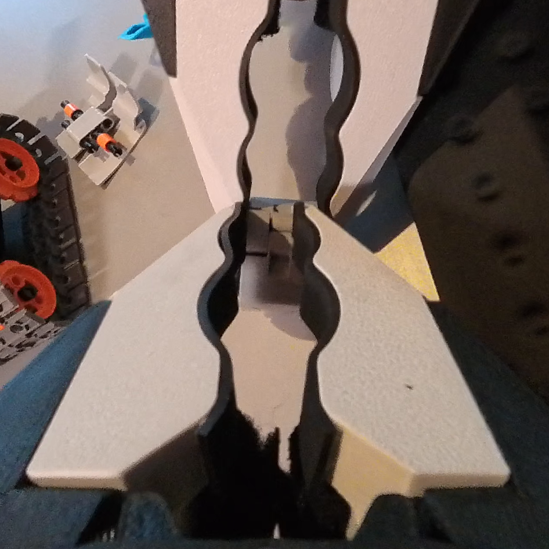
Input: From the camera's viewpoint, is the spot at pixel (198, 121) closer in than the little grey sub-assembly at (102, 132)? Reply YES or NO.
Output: YES
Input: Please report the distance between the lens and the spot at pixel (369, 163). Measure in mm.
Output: around 146mm
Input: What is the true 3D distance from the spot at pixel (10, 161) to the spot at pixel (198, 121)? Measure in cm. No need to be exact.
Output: around 17cm
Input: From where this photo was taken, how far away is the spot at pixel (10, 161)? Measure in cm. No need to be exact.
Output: around 25cm
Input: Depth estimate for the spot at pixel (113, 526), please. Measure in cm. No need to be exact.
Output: around 6cm
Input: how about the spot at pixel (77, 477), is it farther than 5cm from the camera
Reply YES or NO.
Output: YES
